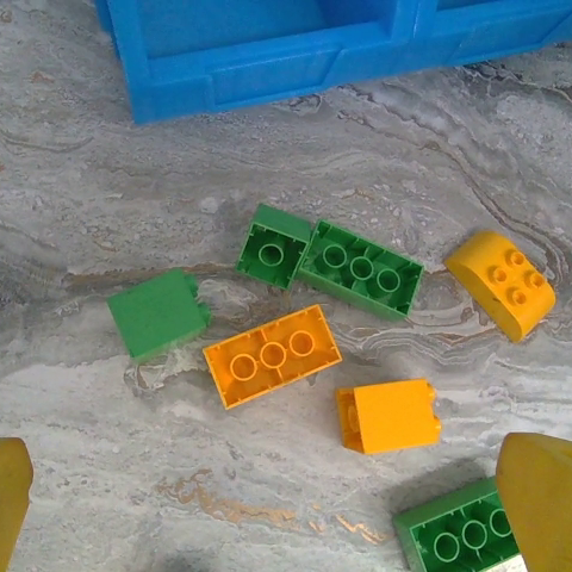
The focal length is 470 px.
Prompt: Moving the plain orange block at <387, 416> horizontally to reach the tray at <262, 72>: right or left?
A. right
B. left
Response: B

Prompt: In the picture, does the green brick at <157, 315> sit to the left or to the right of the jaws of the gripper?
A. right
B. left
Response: B

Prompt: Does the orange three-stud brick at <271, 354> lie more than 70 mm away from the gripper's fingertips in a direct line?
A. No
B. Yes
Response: B

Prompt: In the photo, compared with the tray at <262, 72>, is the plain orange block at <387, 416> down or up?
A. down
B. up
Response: A

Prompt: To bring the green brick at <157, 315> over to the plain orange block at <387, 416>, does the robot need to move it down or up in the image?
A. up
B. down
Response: B

